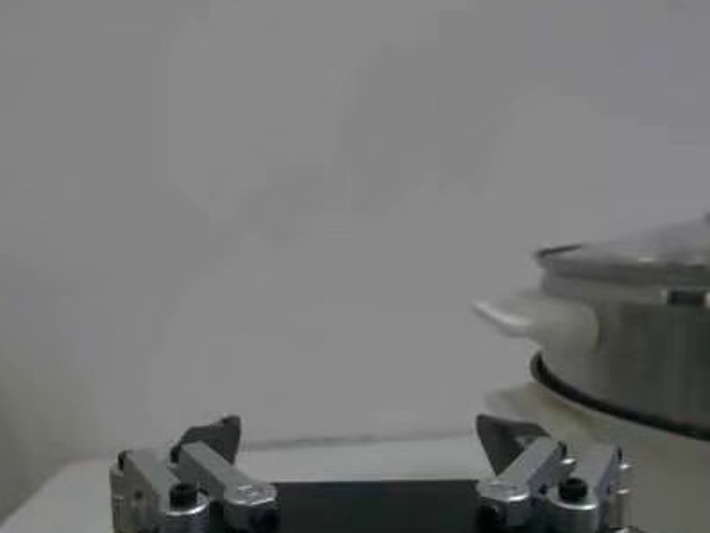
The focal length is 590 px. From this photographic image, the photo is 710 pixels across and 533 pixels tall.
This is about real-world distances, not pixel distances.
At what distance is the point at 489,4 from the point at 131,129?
41.0 centimetres

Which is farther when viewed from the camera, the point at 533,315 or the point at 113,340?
the point at 113,340

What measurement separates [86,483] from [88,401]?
0.354ft

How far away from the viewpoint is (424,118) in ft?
2.136

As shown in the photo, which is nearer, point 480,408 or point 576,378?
point 576,378

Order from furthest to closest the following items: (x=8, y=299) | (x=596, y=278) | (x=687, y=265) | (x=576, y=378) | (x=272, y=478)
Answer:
(x=8, y=299)
(x=272, y=478)
(x=576, y=378)
(x=596, y=278)
(x=687, y=265)

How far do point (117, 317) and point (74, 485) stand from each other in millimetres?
181

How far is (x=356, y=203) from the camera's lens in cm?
65.3

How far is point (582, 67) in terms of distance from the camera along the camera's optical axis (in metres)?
0.656

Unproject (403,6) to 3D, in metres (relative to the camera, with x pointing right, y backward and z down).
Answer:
(0.051, -0.644, -0.279)

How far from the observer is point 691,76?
66.1 centimetres

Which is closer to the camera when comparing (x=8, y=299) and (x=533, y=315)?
(x=533, y=315)

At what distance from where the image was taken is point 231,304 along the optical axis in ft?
2.139

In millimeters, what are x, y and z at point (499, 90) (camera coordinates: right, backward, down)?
(157, -653, -191)

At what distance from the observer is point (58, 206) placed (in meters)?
0.636

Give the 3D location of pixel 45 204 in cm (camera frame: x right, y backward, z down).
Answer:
(-34.2, -63.5, -6.8)

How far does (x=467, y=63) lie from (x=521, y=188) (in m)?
0.148

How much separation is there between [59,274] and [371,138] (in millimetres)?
377

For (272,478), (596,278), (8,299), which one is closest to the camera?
(596,278)

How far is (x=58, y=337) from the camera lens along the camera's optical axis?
2.108ft

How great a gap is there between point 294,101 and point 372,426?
374 millimetres

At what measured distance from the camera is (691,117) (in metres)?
0.663

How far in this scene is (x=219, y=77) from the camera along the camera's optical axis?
638 millimetres
